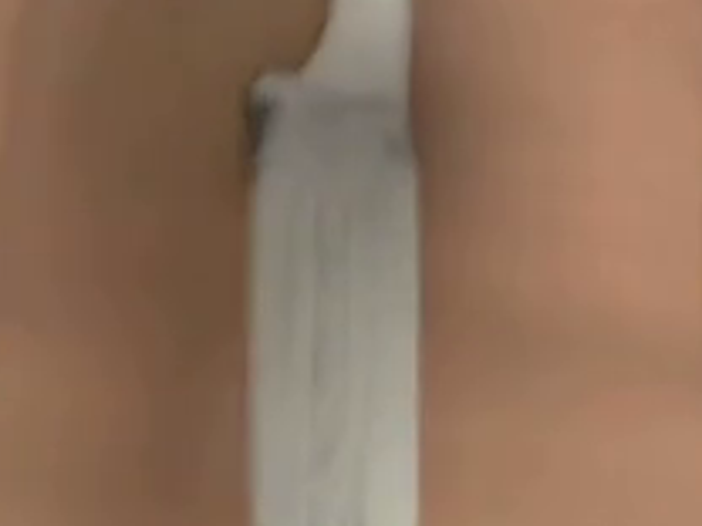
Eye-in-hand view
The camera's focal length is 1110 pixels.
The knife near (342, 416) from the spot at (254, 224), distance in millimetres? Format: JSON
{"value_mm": 60}
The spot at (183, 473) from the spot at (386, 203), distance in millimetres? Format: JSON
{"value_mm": 91}
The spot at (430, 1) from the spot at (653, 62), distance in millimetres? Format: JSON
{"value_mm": 71}
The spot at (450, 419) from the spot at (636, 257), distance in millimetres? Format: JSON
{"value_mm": 74}
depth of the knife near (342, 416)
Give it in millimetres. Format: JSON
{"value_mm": 282}
